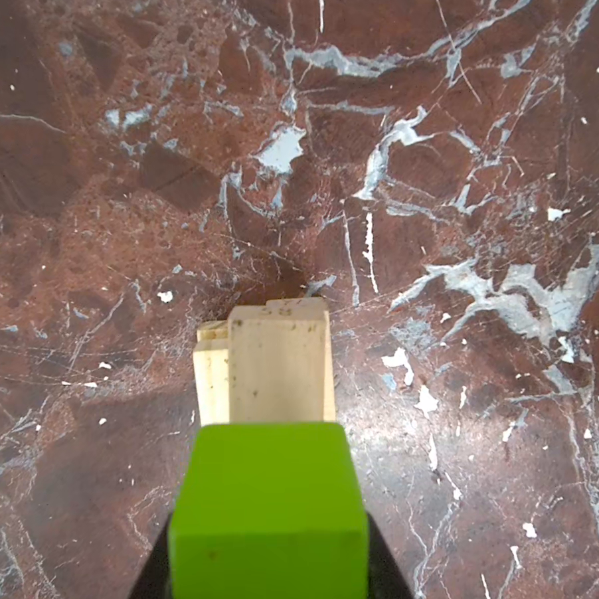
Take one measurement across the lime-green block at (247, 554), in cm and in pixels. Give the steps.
True size ≈ 3.0 cm
Edges: (169, 554), (367, 554)
Apparent size = 367 - 169 = 198 px
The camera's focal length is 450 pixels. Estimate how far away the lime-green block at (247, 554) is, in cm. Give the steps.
Depth = focal length · true size / apparent size = 450 · 3.0 / 198 = 6.8 cm
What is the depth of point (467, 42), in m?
0.180
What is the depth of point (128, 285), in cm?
19.9
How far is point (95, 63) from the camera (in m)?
0.183
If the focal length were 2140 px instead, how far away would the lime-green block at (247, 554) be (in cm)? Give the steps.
Depth = focal length · true size / apparent size = 2140 · 3.0 / 198 = 32.4 cm
